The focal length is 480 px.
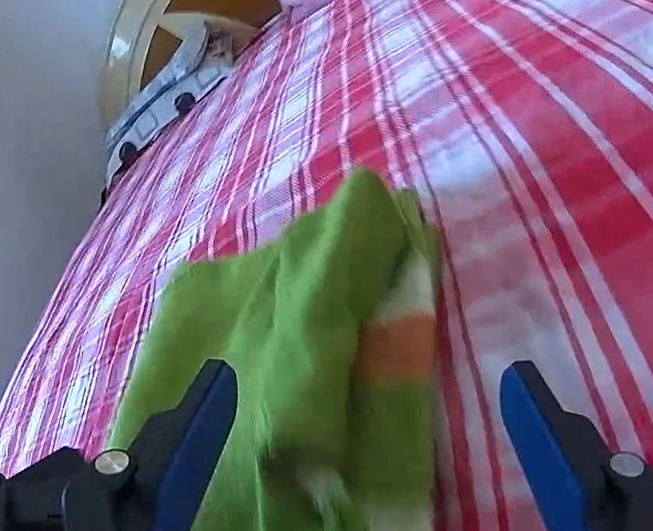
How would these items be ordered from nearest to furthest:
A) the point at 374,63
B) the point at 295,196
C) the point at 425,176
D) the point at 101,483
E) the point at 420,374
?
the point at 101,483 → the point at 420,374 → the point at 425,176 → the point at 295,196 → the point at 374,63

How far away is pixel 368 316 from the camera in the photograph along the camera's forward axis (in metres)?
0.20

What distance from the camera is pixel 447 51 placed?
37.2 centimetres

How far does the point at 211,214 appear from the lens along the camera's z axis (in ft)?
1.60

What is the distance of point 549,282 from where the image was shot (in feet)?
0.54

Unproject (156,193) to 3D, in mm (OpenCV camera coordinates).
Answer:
(-297, -123, 789)

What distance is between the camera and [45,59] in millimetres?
1594

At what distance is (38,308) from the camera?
1705mm

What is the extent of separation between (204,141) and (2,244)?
4.728 ft

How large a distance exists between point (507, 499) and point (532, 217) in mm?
120

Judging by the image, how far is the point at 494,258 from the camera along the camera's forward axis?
0.635ft

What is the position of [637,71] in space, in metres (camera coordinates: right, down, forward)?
(0.163, -0.102, 0.198)

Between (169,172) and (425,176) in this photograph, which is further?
(169,172)

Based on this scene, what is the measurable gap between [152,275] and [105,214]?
76.0 cm

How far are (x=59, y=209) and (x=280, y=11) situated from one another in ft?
4.51

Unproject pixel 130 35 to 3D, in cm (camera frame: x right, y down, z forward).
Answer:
(-74.5, -83.9, 151.6)

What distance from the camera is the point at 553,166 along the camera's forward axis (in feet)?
0.66

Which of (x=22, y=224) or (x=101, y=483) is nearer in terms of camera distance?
(x=101, y=483)

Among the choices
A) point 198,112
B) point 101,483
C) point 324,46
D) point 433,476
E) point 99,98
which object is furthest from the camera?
point 99,98

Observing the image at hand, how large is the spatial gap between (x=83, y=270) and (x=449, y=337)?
83.8 cm

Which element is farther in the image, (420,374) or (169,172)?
(169,172)

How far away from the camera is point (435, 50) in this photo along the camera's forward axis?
1.287 ft

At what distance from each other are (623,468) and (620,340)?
0.261ft
